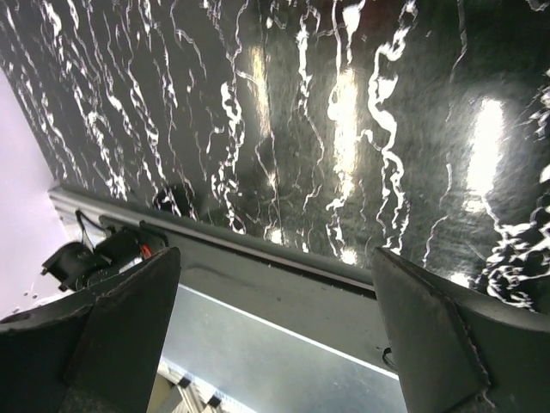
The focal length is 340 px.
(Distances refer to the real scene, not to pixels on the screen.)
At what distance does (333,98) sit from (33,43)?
20.19 inches

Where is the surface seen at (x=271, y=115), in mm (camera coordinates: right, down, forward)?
(-7, -100, 356)

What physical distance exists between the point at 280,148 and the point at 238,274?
0.787 ft

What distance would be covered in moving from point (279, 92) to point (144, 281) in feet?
0.890

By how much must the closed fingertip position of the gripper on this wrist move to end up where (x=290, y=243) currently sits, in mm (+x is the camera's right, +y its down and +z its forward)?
(18, 23, 285)

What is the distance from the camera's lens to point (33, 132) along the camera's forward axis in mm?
679

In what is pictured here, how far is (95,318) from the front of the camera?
81 mm

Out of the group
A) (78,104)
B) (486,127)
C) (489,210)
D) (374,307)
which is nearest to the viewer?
(486,127)

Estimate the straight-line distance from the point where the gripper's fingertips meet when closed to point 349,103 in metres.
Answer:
0.206

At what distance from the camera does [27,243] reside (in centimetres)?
77.3

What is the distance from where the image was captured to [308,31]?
29.4 cm

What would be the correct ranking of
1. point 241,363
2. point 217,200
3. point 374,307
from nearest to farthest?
1. point 374,307
2. point 217,200
3. point 241,363

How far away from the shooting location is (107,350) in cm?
8.7

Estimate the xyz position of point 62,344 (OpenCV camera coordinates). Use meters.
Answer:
(-0.045, 0.028, 0.069)

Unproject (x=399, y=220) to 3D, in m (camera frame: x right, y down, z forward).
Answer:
(0.121, 0.011, 0.336)

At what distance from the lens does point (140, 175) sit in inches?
21.44

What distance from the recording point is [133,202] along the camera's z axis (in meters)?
0.597

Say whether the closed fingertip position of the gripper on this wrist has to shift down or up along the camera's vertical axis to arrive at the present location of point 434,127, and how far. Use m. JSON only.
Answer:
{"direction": "up", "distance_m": 0.088}

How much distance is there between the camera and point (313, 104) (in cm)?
32.5

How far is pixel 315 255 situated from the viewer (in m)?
0.424

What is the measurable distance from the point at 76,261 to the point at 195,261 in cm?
18.5

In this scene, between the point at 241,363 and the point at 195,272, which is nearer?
the point at 195,272

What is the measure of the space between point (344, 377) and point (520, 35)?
473mm

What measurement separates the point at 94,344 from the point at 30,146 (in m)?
0.838

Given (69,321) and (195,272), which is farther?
(195,272)

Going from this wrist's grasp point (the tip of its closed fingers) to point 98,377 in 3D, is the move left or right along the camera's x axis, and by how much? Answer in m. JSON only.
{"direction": "left", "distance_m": 0.043}

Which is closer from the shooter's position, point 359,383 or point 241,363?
point 359,383
